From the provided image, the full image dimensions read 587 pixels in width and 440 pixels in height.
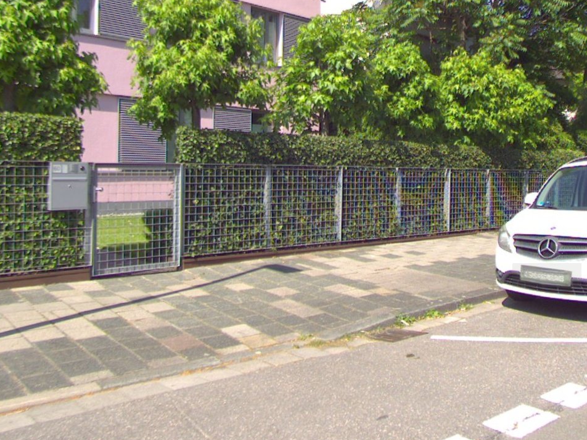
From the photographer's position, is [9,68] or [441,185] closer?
[9,68]

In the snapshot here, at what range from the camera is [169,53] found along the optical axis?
8202mm

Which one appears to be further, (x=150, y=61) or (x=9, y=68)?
(x=150, y=61)

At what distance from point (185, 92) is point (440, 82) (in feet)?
18.0

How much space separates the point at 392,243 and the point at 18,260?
6.01 metres

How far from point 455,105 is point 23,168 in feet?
28.2

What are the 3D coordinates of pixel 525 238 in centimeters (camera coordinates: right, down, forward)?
(255, 19, 670)

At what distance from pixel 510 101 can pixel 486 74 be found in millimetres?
1302

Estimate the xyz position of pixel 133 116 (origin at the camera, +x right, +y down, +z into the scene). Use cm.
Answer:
(-229, -143, 874)

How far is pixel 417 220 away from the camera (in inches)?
451

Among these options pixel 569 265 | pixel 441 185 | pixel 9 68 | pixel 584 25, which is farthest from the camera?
pixel 584 25

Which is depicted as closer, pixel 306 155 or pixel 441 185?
pixel 306 155

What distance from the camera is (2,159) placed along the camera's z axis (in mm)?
6774

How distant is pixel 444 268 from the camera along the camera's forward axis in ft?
28.8

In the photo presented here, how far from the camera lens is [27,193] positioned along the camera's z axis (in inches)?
275

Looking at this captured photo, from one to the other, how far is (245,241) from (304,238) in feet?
3.81

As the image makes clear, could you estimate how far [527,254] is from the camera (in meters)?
6.55

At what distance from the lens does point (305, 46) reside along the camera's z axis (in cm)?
1043

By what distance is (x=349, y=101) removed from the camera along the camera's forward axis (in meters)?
10.1

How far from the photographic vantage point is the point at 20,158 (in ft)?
22.6

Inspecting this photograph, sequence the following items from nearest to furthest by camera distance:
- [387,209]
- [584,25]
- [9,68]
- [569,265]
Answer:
1. [569,265]
2. [9,68]
3. [387,209]
4. [584,25]

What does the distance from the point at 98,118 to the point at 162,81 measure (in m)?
6.70

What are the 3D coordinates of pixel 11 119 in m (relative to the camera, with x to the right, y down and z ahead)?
(-3.14, -1.08, 6.80)
